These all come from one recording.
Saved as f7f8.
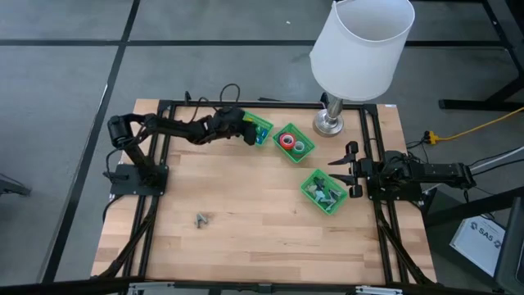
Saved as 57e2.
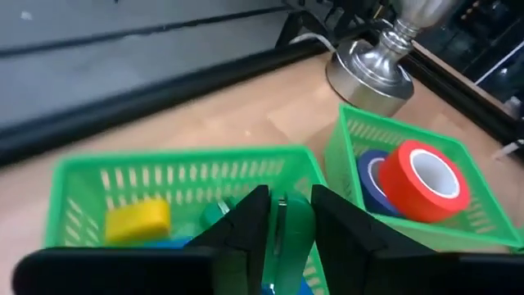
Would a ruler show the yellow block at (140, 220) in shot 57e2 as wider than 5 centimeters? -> nope
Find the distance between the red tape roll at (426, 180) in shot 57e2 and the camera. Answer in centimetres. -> 19.7
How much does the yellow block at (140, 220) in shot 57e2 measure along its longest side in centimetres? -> 3.8
